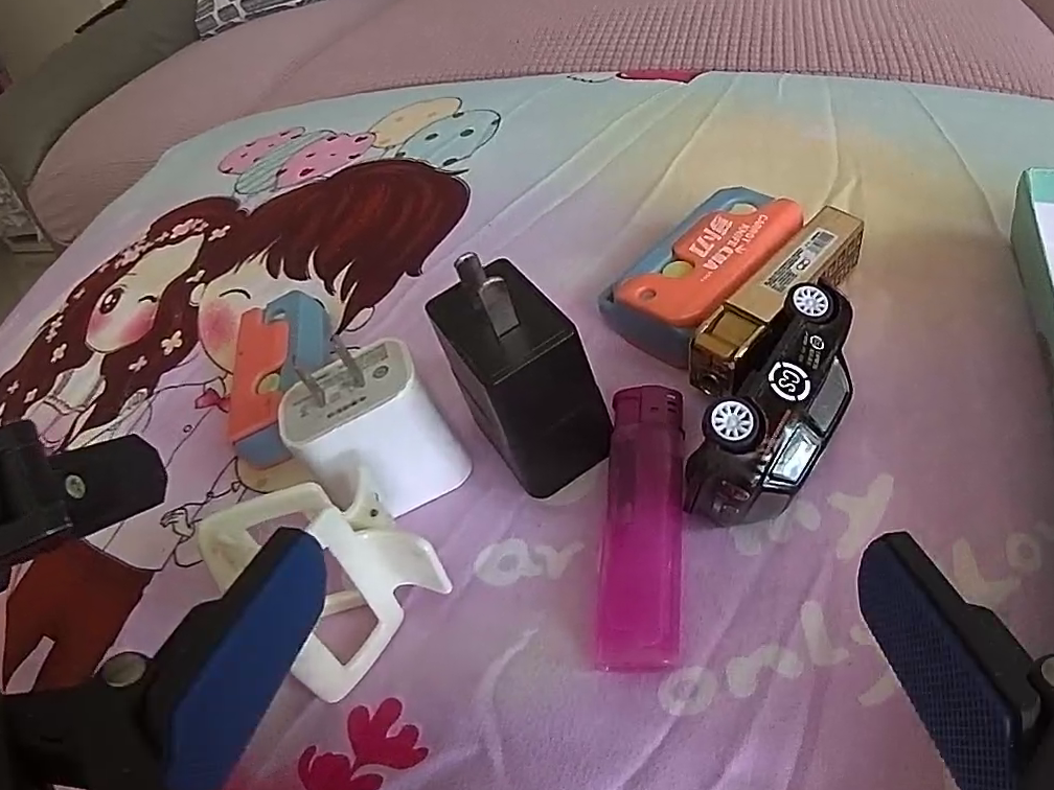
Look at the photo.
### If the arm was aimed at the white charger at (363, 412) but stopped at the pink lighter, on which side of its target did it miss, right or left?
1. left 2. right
2.

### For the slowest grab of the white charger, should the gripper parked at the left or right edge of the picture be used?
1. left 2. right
2.

